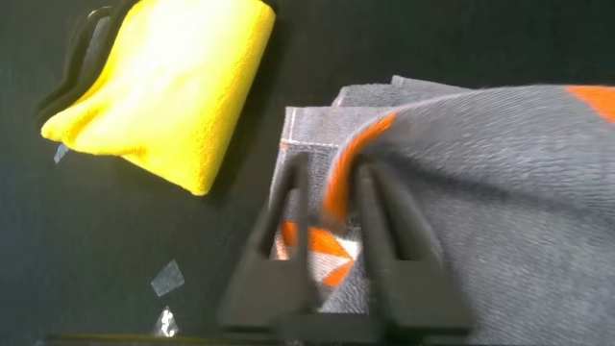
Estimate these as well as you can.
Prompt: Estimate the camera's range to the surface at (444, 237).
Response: 126 millimetres

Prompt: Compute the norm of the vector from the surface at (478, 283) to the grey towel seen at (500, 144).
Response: 55 millimetres

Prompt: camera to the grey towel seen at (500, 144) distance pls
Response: 104 millimetres

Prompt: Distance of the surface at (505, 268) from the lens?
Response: 116 millimetres

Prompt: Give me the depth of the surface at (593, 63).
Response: 171 millimetres

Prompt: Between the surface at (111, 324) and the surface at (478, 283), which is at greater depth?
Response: the surface at (111, 324)

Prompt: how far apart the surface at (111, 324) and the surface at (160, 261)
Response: 68 millimetres

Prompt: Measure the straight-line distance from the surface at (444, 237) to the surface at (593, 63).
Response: 142 millimetres

